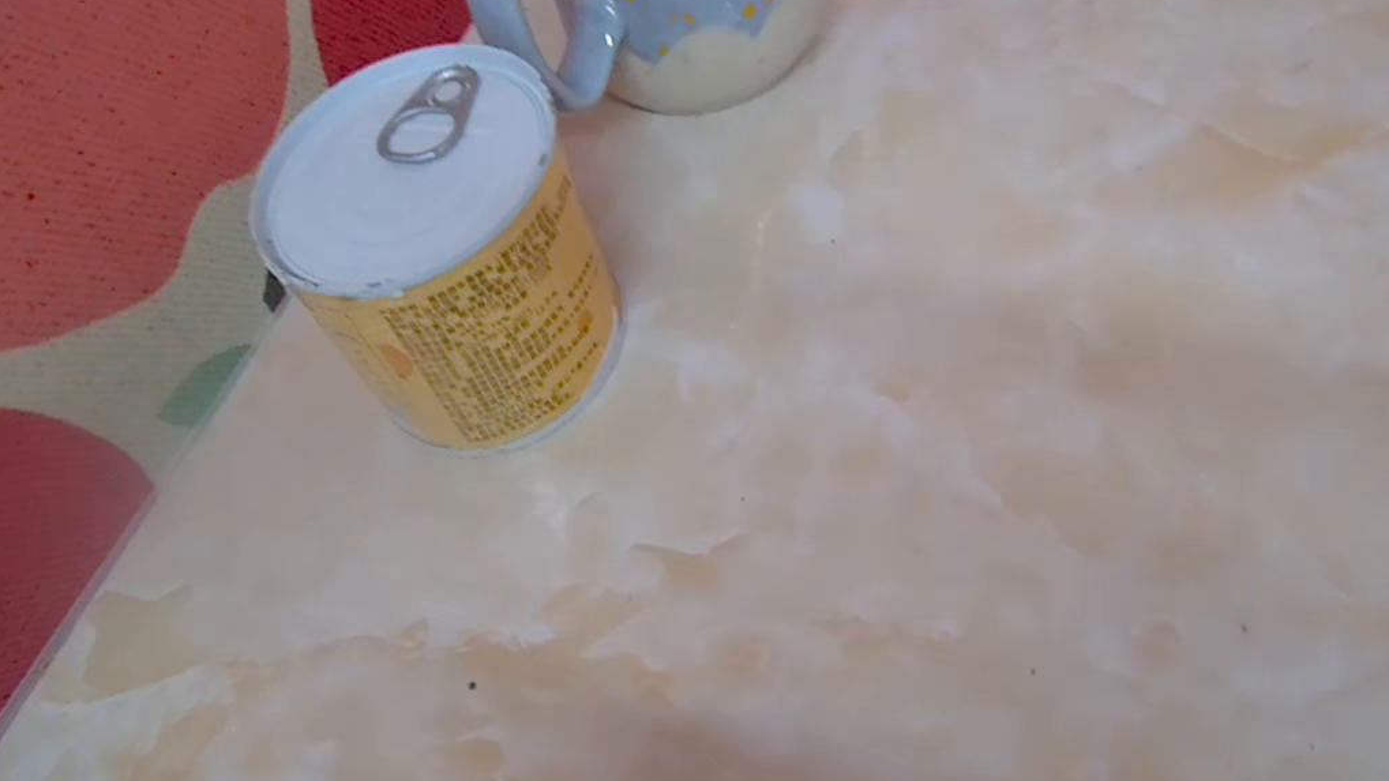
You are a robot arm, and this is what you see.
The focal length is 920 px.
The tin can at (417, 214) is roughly 6.6 centimeters across.
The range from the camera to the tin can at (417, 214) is 20.6 centimeters.
